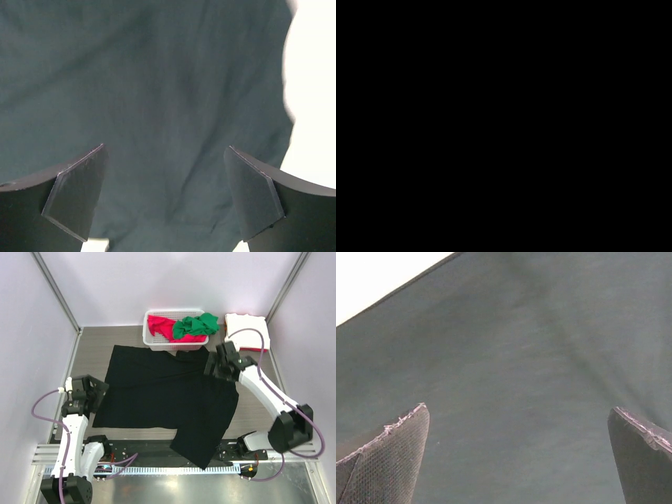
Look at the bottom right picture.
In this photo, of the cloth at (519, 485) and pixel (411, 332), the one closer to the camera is pixel (411, 332).
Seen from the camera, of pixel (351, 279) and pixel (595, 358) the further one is pixel (595, 358).
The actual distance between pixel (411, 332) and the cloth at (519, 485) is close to 8in.
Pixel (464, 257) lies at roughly 9in from the camera.
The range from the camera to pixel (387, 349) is 9in.
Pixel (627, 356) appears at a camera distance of 13in.
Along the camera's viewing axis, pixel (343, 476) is 3in out.
